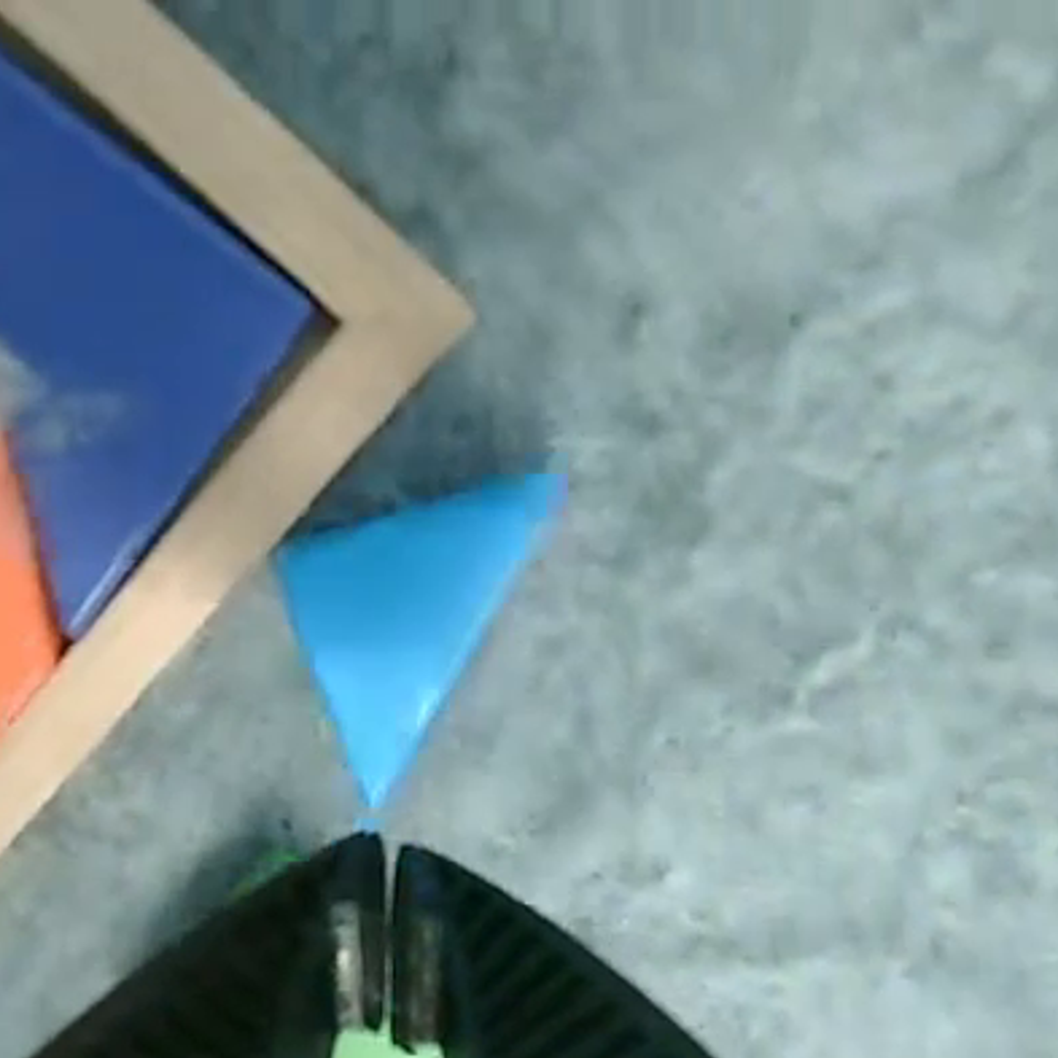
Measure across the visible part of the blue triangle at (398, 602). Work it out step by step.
Actual size ≈ 2.4 cm
Edge pixels: (292, 541), (474, 647)
Apparent size = √((474 - 292)² + (647 - 541)²) = 211 px
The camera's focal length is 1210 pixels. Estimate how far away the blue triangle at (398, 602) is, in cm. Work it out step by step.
Depth = focal length · actual size / apparent size = 1210 · 2.4 / 211 = 13.8 cm
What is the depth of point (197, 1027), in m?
0.095
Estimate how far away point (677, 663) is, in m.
0.152
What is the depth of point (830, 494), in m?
0.144
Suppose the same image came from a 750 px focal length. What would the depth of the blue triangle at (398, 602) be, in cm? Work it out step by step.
Depth = focal length · actual size / apparent size = 750 · 2.4 / 211 = 8.5 cm
